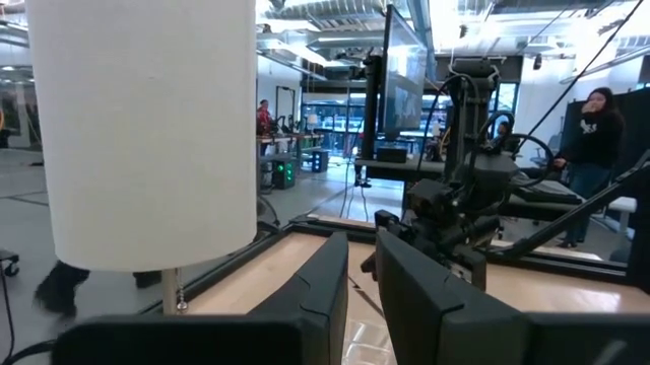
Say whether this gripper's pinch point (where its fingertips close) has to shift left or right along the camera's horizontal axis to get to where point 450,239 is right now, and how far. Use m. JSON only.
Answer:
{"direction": "right", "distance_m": 0.137}

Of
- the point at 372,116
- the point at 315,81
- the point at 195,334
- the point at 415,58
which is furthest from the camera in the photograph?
the point at 315,81

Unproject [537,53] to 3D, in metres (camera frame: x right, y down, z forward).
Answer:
(2.956, -1.871, 4.584)

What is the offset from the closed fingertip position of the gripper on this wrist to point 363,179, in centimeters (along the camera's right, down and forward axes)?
(12.8, -4.3, 117.8)

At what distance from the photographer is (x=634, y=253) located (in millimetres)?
620

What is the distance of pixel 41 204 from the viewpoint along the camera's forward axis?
371.8 cm

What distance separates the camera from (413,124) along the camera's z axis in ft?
5.028

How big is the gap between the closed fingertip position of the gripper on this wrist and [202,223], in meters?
0.157

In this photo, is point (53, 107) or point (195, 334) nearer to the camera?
point (195, 334)

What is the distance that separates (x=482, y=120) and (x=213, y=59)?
44.2 cm

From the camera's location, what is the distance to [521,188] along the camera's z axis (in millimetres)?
1099

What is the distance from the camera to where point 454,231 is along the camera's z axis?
15.87 inches

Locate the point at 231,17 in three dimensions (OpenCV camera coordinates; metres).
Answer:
(-0.066, -0.115, 0.223)

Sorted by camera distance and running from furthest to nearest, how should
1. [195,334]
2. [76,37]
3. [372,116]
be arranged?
[372,116] → [76,37] → [195,334]

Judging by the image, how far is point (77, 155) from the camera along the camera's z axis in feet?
0.662

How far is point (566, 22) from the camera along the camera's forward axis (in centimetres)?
434.5

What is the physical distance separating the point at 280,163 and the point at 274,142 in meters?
0.356

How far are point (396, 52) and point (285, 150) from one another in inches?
165.85

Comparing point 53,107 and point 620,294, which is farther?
point 620,294

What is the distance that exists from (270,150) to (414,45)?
13.156 ft

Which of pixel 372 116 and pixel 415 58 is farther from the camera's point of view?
pixel 415 58

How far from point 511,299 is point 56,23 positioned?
654mm

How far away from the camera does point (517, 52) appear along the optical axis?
455.1 centimetres

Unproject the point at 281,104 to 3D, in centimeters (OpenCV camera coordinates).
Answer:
(-72.0, -127.9, 518.5)

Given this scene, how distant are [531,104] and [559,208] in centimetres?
452.2

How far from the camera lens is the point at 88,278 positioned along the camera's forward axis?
88.24 inches

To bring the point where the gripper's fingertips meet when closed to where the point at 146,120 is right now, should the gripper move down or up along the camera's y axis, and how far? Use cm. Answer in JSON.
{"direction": "up", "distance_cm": 6.0}
